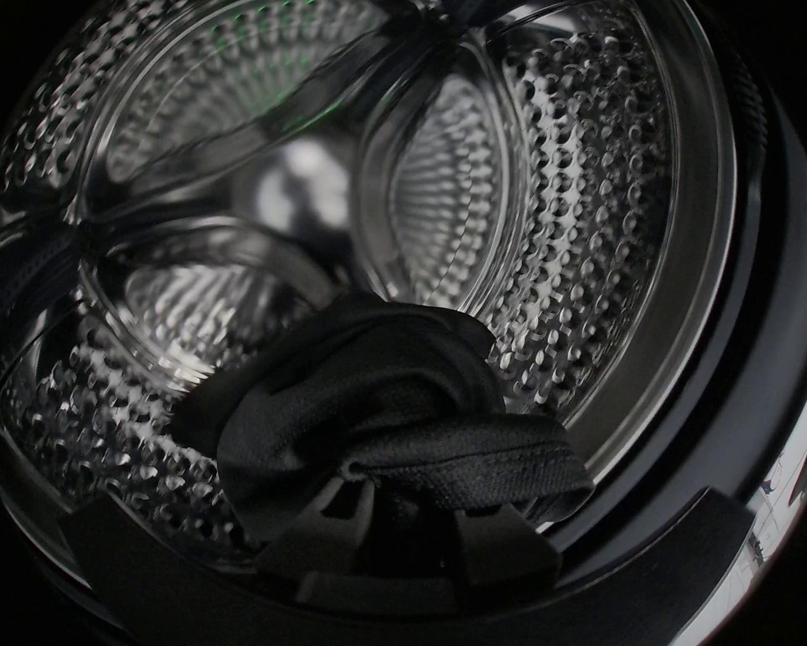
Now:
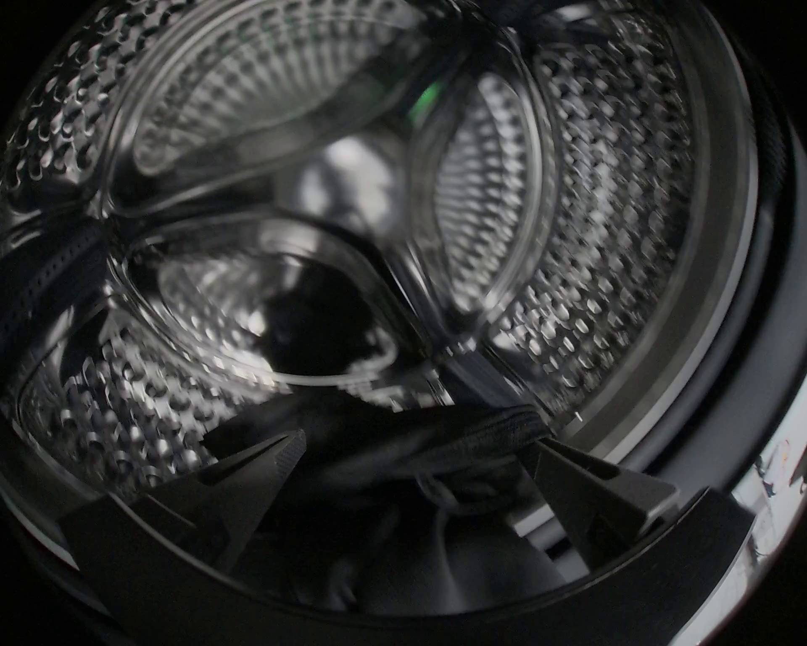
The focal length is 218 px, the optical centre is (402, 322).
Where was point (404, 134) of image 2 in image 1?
[358, 137]
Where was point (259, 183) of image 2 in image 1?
[217, 189]
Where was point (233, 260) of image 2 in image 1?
[194, 268]
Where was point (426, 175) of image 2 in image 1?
[380, 180]
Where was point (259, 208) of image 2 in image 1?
[218, 215]
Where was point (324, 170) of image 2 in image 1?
[278, 177]
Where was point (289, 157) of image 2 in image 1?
[244, 165]
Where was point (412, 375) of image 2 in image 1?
hidden
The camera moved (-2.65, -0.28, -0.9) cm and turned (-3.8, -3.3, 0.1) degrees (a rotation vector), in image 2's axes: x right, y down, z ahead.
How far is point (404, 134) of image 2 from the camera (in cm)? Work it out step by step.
In image 1: (358, 137)
Lens distortion: too large to triangulate
Depth ≈ 13.6 cm
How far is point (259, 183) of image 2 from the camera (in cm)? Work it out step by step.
In image 1: (217, 189)
Lens distortion: too large to triangulate
Depth ≈ 12.7 cm
